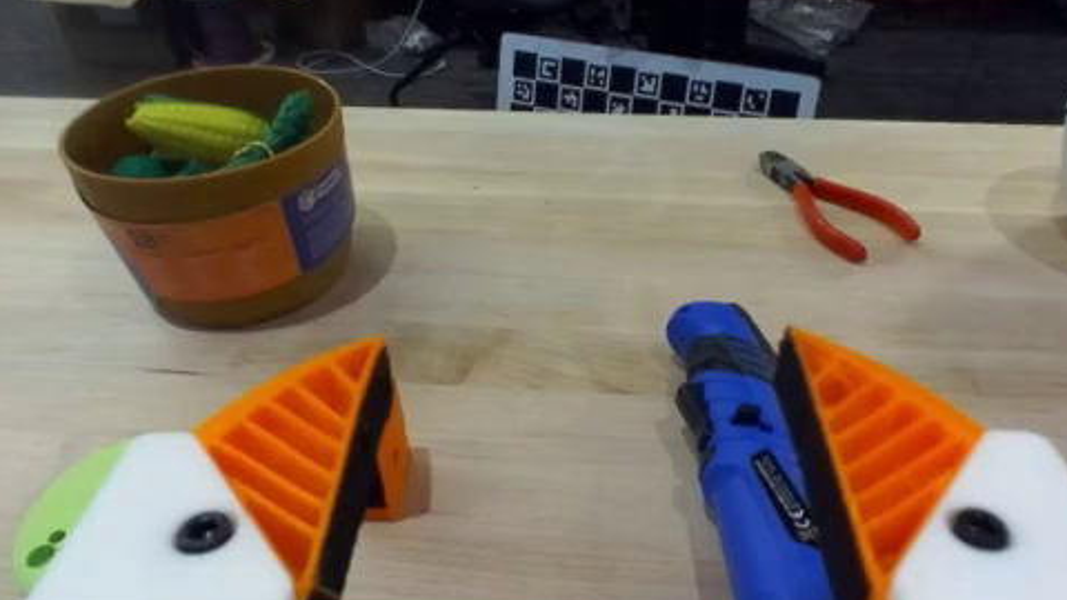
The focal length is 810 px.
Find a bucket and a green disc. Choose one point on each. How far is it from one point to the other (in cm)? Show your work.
Bucket: pixel (230, 238), depth ≈ 40.0 cm
Green disc: pixel (61, 505), depth ≈ 32.8 cm
Offset across the image ≈ 12.0 cm
Depth offset = 40.0 - 32.8 = 7.2 cm
Straight-line distance = √(offset across the image² + depth offset²) = √(12.0² + 7.2²) = 14.0 cm
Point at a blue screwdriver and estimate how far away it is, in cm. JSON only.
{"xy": [752, 478], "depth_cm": 31.0}
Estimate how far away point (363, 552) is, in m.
0.334
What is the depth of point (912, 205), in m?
0.540
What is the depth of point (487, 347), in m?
0.430
